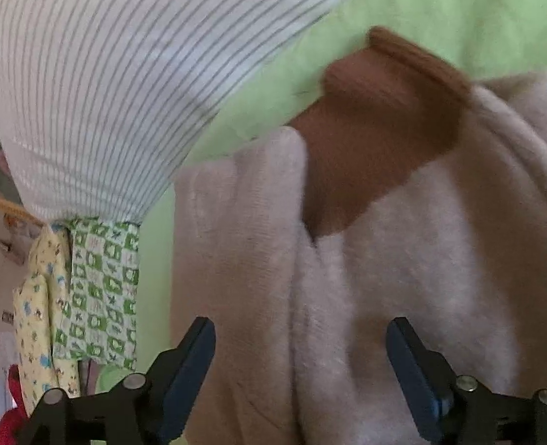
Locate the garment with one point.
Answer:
(402, 312)

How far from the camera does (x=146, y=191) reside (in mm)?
466

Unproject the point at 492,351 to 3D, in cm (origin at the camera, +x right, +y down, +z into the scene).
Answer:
(8.3, 4.9, 8.7)

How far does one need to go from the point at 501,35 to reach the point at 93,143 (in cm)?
43.2

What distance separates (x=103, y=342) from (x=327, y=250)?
2.051 ft

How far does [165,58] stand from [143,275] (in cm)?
40.0

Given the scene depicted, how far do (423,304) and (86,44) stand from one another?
1.083ft

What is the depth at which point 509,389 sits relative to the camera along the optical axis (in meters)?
0.076

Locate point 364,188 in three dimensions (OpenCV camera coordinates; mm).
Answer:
(45, -17, 145)

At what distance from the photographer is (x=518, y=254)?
0.090 meters

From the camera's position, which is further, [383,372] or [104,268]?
[104,268]

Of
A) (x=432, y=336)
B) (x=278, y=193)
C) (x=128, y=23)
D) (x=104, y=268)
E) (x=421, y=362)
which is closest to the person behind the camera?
(x=421, y=362)

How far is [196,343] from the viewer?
0.095m

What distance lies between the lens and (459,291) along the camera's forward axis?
0.340ft

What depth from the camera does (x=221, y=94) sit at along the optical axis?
11.18 inches

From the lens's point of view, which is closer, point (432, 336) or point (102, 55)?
point (432, 336)

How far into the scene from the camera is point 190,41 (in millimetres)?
226

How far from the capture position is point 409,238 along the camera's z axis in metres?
0.123
